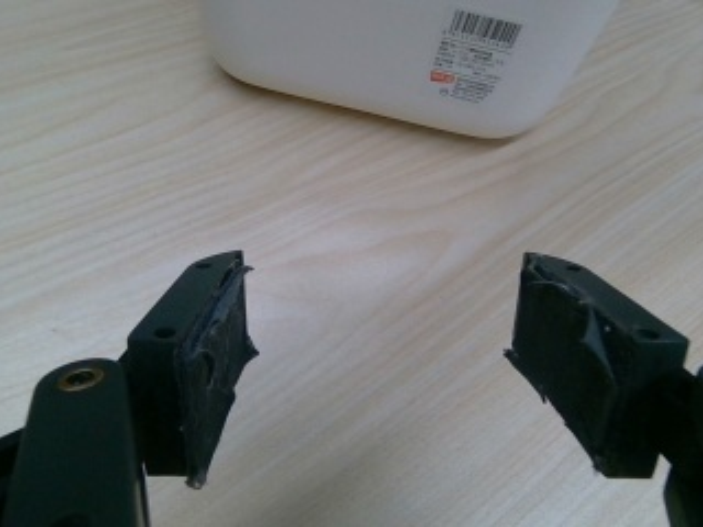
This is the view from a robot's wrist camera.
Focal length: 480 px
**Question:** Estimate the real-world distance between the point at (484,350) and the point at (480,29). (in metres) No need to be exact.
**Answer:** Roughly 0.12 metres.

**Question:** what's the real distance the point at (475,341) to the point at (374,227)
(in metres) No need to be exact.
**Answer:** Roughly 0.06 metres.

**Question:** What's the distance from my viewpoint to the point at (484,350)? (in metres) No need to be exact.
**Answer:** Roughly 0.17 metres.

**Question:** What depth does the camera see the point at (374,227) at? (in metres) No need to be exact.
**Answer:** Roughly 0.19 metres.

